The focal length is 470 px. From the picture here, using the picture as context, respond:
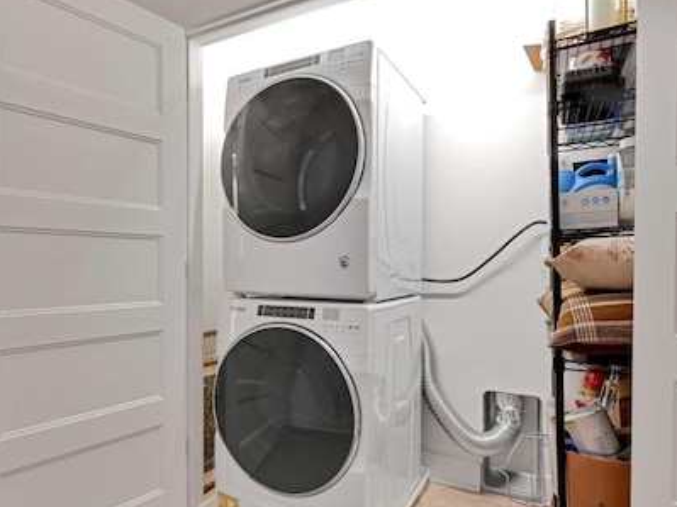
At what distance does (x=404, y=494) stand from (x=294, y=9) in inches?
74.1

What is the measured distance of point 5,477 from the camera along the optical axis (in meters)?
1.18

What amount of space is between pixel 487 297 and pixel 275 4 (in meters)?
1.49

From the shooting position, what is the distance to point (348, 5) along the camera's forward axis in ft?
8.18

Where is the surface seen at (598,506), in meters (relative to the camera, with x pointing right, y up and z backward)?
(0.70, -0.70, -1.31)

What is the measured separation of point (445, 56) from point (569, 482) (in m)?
1.85

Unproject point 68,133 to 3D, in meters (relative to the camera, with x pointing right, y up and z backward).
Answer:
(-0.81, 0.36, -1.37)

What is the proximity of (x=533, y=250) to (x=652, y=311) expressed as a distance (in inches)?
45.3

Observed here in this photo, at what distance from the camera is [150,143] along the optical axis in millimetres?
1618

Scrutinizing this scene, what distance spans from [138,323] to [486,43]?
192cm

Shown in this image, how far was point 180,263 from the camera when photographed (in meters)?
1.71

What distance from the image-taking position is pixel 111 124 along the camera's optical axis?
1486 millimetres

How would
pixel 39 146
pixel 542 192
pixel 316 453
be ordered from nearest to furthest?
pixel 39 146, pixel 316 453, pixel 542 192

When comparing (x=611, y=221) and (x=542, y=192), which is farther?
(x=542, y=192)

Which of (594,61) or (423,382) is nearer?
(594,61)

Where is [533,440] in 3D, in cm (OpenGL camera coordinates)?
(86, -84, -214)

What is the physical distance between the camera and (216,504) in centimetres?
180

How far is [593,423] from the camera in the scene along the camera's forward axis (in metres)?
1.36

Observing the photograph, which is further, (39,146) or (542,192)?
(542,192)

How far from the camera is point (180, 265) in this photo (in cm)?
171

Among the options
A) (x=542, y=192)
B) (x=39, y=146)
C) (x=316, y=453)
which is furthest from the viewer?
(x=542, y=192)

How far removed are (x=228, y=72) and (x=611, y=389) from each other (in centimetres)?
228

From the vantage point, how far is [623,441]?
139 centimetres
